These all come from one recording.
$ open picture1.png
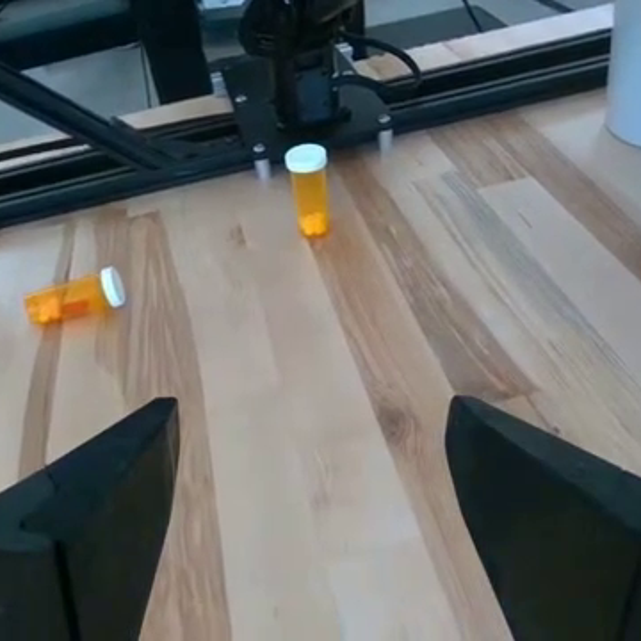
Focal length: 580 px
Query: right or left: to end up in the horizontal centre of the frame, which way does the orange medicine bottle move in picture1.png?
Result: right
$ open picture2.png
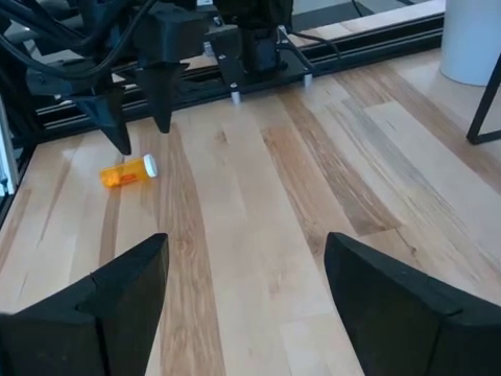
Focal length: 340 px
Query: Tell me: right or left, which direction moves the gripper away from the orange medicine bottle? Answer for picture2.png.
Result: right
